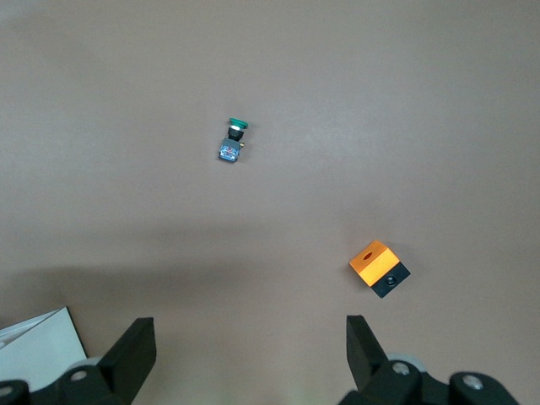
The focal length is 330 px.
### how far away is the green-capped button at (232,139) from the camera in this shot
The camera depth at the green-capped button at (232,139) is 620 mm.

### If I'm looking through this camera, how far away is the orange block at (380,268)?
The orange block at (380,268) is at a depth of 586 mm.

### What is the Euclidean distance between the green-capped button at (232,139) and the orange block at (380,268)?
The distance separating the green-capped button at (232,139) and the orange block at (380,268) is roughly 362 mm.

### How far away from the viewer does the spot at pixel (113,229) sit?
The estimated depth of the spot at pixel (113,229) from the camera is 659 mm.

